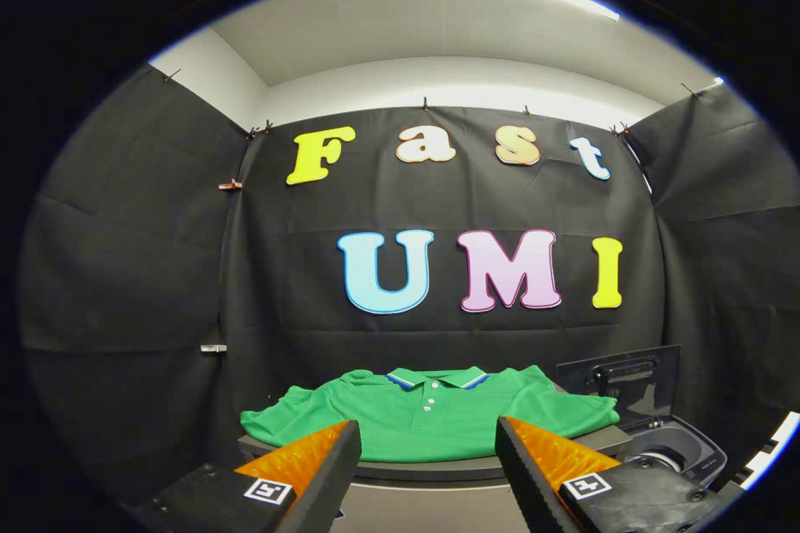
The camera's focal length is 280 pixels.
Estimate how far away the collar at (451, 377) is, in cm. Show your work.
True size ≈ 15.8 cm
Endpoints: (388, 378), (487, 377)
Size in pixels = √((487 - 388)² + (378 - 377)²) = 99 px
Depth = focal length × true size / size in pixels = 280 × 15.8 / 99 = 44.7 cm
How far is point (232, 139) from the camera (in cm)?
79.3
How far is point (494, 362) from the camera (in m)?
0.913
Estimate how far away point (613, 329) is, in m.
0.908
